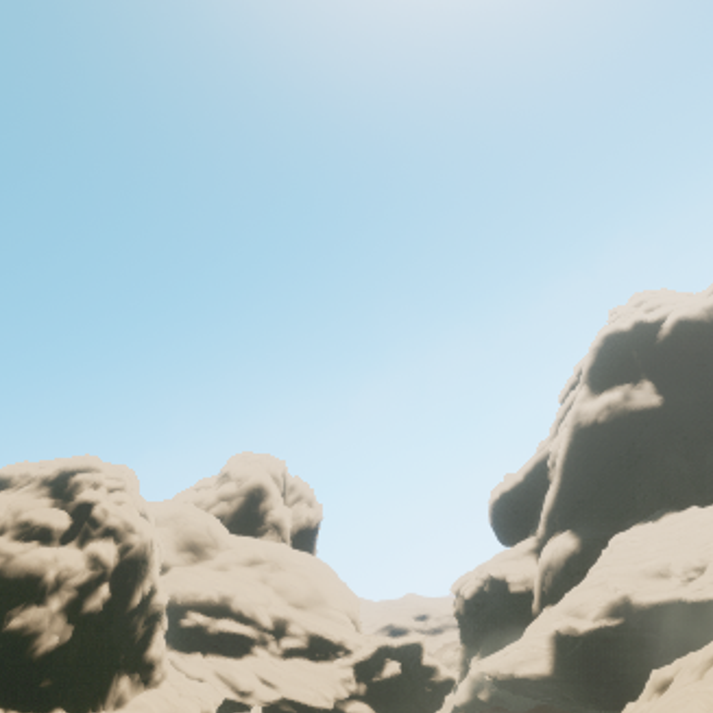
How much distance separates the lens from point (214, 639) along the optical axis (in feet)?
209

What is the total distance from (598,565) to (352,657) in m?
28.7

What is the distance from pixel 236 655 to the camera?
2460 inches

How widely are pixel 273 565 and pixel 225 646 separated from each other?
12.0 m

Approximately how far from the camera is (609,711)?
73.0 meters

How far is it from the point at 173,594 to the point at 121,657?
85.6ft

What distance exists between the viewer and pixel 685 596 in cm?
6395

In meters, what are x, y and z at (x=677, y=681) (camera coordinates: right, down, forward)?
(16.11, 16.45, 35.94)

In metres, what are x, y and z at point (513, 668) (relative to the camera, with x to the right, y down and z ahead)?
(15.55, 31.30, 70.62)

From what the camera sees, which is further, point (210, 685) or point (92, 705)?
point (210, 685)

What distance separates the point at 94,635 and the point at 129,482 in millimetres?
12828

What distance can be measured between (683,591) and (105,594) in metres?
50.8

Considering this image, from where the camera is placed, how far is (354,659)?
62.8m

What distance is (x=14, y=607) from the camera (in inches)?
1551

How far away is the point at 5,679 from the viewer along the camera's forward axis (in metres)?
36.7

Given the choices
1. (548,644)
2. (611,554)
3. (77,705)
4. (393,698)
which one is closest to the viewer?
(77,705)

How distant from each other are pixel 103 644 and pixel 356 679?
27.3 meters

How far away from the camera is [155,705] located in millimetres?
41088

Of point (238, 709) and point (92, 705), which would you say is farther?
point (238, 709)

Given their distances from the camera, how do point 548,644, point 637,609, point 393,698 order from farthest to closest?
point 548,644
point 637,609
point 393,698

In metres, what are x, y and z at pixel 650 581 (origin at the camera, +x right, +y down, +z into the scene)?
(28.39, 21.85, 68.91)

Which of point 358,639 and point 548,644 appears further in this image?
point 548,644

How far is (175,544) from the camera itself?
254ft
